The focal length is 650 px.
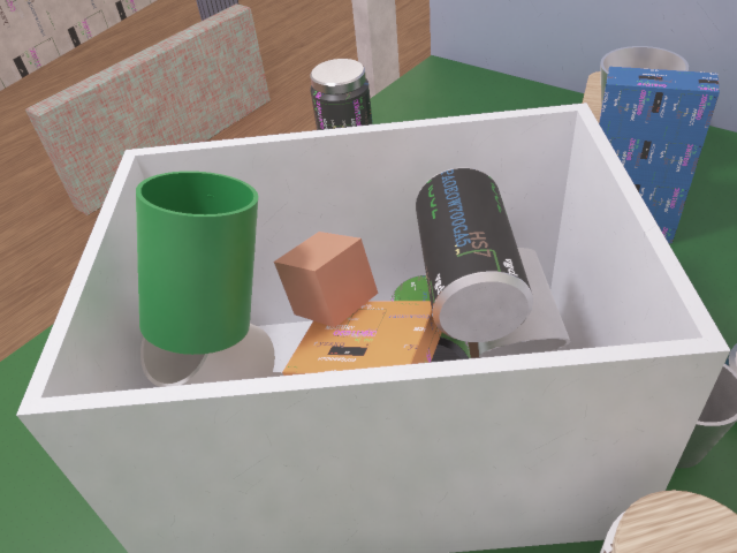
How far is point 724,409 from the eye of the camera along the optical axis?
19.91 inches

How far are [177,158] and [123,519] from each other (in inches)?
10.94

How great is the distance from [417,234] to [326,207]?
0.293 feet

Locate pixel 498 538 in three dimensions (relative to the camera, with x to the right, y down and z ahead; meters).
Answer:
(0.096, 0.194, 0.480)

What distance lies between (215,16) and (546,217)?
1.767m

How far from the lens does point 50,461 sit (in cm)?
58.4

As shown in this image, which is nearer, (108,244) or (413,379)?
(413,379)

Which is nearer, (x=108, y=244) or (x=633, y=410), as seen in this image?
(x=633, y=410)

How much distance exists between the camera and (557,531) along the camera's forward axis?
1.565 ft

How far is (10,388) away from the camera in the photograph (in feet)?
2.130

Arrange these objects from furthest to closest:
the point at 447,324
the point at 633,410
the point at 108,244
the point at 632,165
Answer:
1. the point at 632,165
2. the point at 108,244
3. the point at 447,324
4. the point at 633,410

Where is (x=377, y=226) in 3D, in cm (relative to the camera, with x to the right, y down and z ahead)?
(0.8, -4.6, 59.2)

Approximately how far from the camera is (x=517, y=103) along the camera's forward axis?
95.9 cm

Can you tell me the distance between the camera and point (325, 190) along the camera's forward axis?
0.562 meters

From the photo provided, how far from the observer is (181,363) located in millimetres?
530

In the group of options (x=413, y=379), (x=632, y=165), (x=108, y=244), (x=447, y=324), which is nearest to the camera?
(x=413, y=379)

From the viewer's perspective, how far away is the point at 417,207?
1.625 ft

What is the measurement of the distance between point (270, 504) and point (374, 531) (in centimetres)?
8.4

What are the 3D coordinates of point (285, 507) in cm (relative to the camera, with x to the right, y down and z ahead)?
(-5.6, 15.4, 43.3)

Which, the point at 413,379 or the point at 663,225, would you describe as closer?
the point at 413,379

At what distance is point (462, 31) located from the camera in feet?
3.444

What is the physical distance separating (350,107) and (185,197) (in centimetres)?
37.4

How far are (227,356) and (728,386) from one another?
1.264ft
